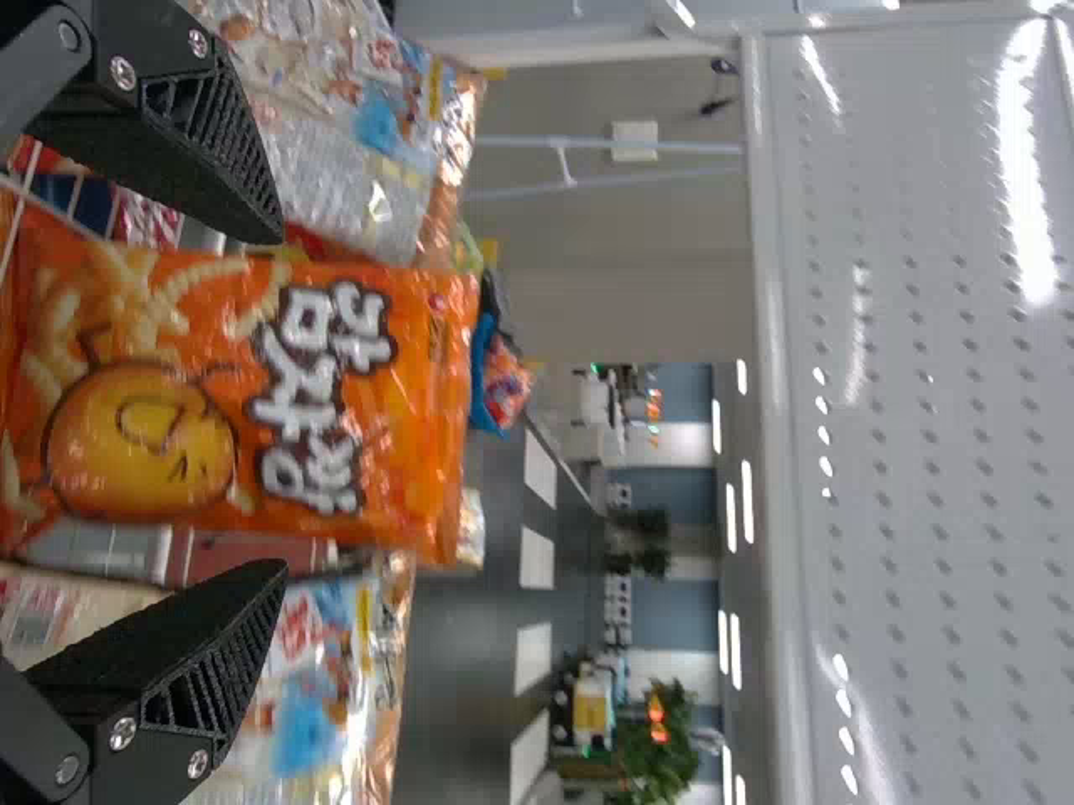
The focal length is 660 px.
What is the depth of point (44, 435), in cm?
27.5
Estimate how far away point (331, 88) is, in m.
0.374
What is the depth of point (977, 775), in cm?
29.0
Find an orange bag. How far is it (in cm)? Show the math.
Pixel: (188, 389)
Endpoints: (217, 529), (242, 259)
Size in pixels = √((242 - 217)² + (529 - 259)²) = 271 px
Physical size ≈ 13.2 cm
Depth = focal length × physical size / size in pixels = 660 × 13.2 / 271 = 32.1 cm
